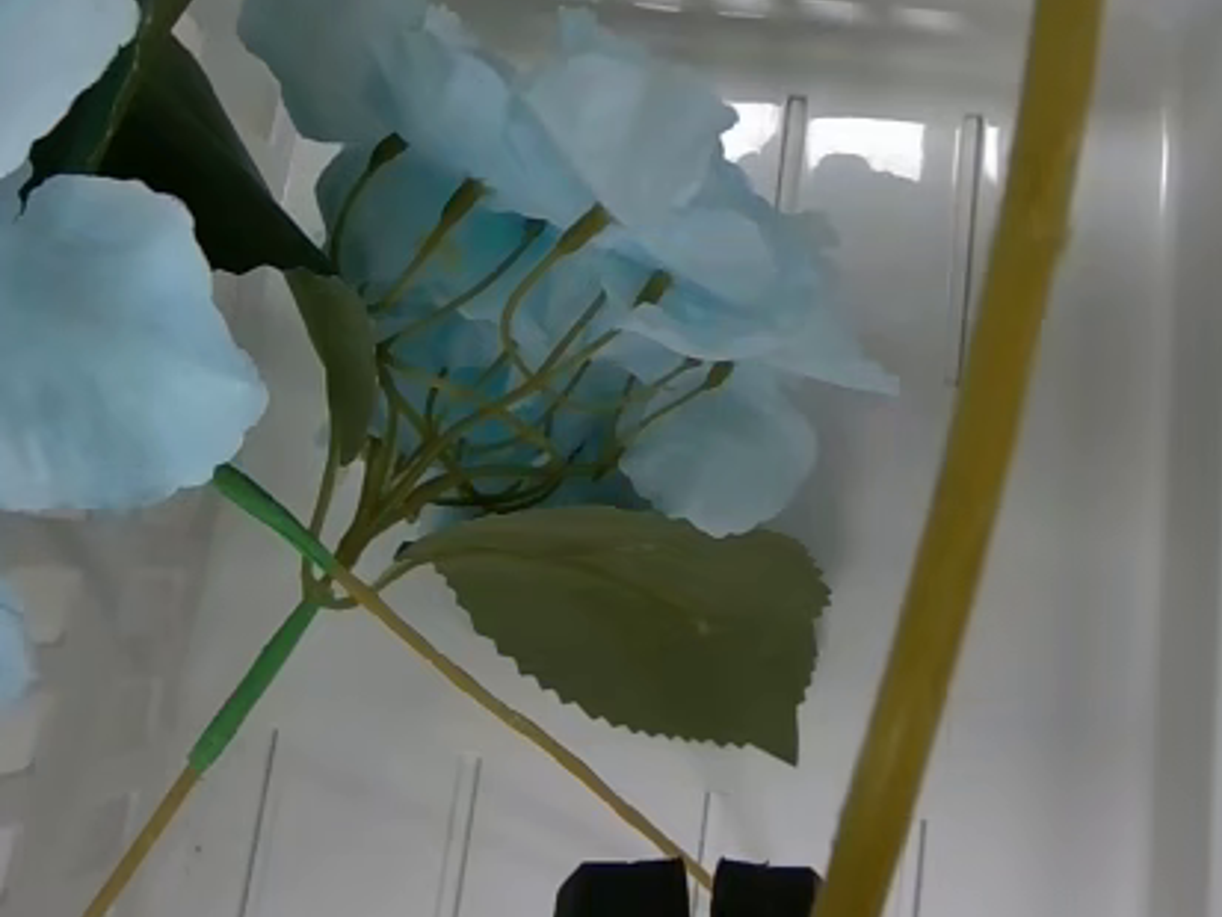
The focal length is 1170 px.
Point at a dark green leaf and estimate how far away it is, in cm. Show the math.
Position in the image: (622, 619)
Opposite edges: (446, 578), (814, 653)
Span in pixels = √((814 - 446)² + (653 - 578)²) = 376 px
Real span ≈ 9.1 cm
Depth = focal length · real span / span in pixels = 1170 · 9.1 / 376 = 28.3 cm
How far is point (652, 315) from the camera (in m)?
0.197
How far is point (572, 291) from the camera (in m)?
0.202
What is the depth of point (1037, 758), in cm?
27.4
